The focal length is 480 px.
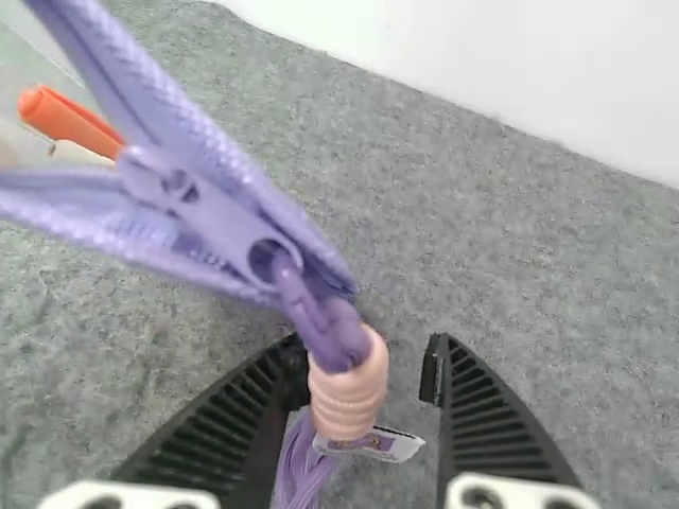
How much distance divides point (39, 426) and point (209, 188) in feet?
0.594

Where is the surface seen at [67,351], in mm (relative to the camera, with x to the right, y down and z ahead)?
(-134, 46, 228)

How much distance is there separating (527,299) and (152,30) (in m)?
0.373

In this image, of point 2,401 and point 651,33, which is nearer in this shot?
point 2,401

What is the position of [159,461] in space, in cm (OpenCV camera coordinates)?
(-3.1, 3.3, 7.7)

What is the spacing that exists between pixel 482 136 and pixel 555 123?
64mm

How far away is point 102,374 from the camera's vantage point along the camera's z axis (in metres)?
0.224

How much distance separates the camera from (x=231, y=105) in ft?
1.195

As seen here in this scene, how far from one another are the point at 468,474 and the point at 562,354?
0.722ft

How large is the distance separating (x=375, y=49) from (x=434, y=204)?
17.2 cm

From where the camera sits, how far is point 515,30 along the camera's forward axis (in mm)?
367

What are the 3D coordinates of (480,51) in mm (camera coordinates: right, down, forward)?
(105, -164, 386)

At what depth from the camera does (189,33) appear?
416 mm

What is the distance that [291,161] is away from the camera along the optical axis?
336 mm

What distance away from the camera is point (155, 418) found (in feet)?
0.707

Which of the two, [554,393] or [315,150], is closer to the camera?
[554,393]

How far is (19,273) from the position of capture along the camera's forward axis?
0.248 metres

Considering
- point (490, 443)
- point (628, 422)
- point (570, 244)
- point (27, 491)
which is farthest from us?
point (570, 244)

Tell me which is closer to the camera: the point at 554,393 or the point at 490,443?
the point at 490,443

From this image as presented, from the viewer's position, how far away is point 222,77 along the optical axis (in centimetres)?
38.4

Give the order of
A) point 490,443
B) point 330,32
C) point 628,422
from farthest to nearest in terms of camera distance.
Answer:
point 330,32
point 628,422
point 490,443

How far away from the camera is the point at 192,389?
0.226 meters

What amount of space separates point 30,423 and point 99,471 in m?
0.038
